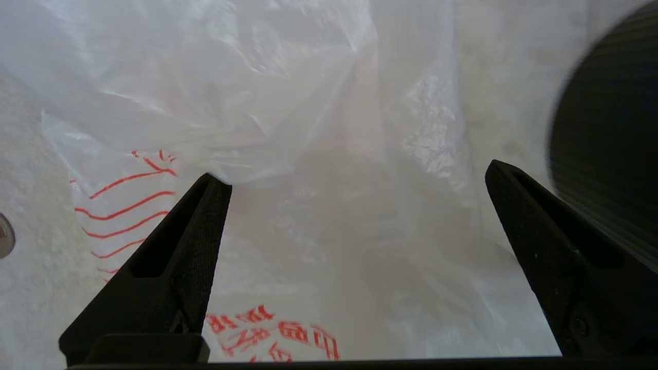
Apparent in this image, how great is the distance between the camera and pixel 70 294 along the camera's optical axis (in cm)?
34.7

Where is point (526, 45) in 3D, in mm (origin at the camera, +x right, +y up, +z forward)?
(149, 107, 250)

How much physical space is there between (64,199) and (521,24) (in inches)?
16.45

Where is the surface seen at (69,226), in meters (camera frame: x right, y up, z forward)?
(-0.248, -0.036, 0.323)

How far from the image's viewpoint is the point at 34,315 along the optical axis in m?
0.36

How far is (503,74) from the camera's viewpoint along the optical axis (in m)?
0.25

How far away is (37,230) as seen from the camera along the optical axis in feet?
1.08

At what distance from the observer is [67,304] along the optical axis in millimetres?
350

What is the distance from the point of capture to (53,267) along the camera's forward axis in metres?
0.34

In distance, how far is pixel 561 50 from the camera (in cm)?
24.8

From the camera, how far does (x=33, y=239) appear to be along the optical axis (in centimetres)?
33.3

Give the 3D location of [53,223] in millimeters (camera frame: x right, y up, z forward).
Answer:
(-263, -33, 323)

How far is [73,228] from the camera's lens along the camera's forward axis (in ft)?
1.06
